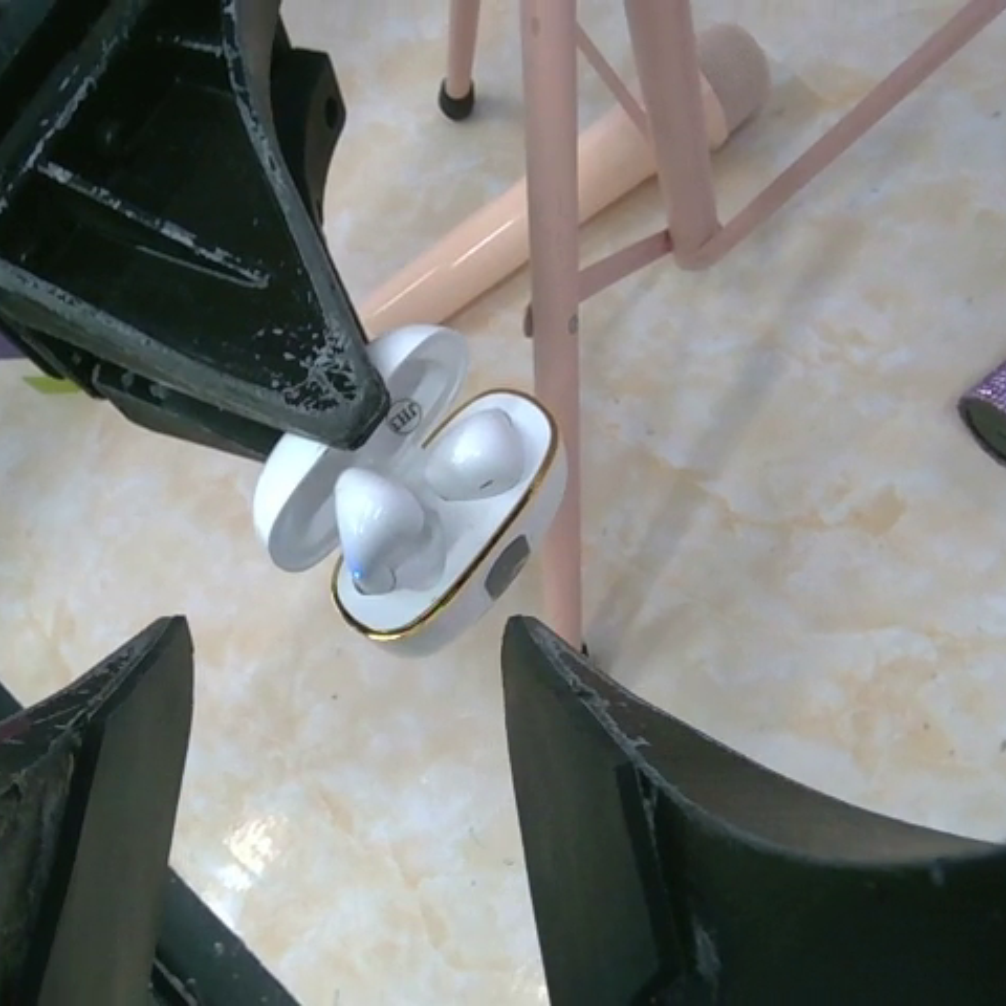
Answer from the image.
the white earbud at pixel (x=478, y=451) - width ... 1.8 cm
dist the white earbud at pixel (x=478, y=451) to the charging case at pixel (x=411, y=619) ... 3.2 cm
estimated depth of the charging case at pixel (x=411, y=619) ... 15.9 cm
